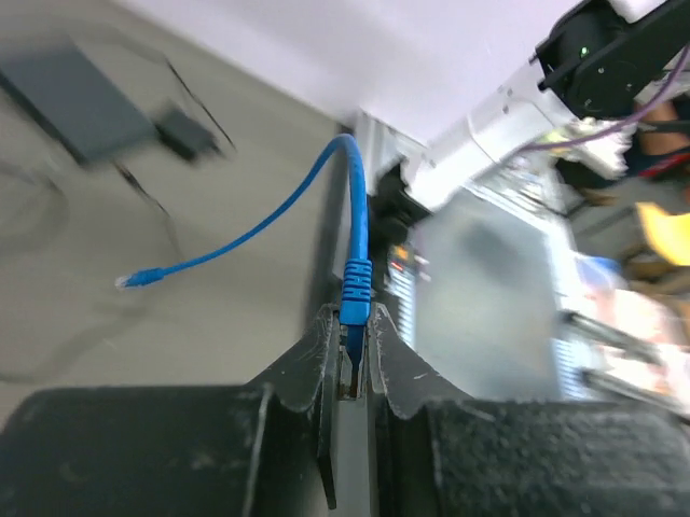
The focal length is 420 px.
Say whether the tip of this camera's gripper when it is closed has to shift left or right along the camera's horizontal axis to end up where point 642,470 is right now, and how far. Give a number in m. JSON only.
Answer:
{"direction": "right", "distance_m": 0.020}

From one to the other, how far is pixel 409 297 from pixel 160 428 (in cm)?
63.1

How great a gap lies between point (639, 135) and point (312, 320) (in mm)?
1346

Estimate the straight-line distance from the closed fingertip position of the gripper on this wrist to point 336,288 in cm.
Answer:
44.6

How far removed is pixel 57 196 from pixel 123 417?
0.525 m

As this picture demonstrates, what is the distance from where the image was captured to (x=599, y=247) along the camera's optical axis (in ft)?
9.547

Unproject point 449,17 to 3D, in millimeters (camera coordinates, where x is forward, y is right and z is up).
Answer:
(675, 159, 390)

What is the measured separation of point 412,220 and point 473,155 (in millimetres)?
118

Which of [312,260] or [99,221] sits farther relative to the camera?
[312,260]

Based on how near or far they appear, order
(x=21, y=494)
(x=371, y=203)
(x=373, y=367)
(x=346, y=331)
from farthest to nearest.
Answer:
(x=371, y=203), (x=346, y=331), (x=373, y=367), (x=21, y=494)

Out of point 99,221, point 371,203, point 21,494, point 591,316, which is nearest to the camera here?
point 21,494

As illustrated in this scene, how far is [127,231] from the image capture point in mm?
477

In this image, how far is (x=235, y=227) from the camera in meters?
0.555

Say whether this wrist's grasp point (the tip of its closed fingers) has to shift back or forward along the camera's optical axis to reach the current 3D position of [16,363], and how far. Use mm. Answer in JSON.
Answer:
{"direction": "forward", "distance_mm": 219}

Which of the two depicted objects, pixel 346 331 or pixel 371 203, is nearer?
pixel 346 331

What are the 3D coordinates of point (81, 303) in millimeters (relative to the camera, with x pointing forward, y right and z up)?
(418, -269, -44)

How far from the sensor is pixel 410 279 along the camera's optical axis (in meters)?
0.673

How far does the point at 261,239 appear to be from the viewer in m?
0.567

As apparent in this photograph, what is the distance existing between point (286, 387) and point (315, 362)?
0.051 feet

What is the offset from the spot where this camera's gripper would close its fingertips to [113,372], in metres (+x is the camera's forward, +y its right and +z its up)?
(0.255, -0.230, -0.090)

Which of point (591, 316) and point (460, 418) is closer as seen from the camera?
point (460, 418)

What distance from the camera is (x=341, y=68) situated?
762mm

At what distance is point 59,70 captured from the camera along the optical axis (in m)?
0.500

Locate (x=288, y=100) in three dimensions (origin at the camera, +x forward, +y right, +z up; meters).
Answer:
(0.735, -0.109, 0.278)

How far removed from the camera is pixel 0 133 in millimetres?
455

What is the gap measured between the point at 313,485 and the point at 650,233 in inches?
117.30

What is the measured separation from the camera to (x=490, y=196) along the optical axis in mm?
926
